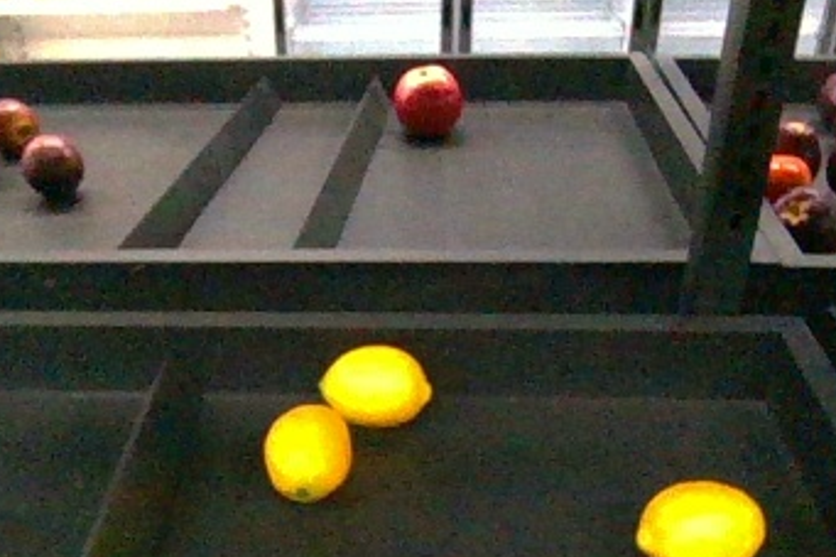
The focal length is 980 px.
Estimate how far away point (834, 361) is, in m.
0.827
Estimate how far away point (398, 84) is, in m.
1.534
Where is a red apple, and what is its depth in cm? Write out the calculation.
Pixel: (427, 99)
Edges: (429, 65), (429, 141)
Span in pixels = 141 - 65 = 76 px
Physical span ~ 10.6 cm
Distance = focal length * physical span / span in pixels = 980 * 10.6 / 76 = 136.7 cm
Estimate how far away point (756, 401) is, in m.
0.866
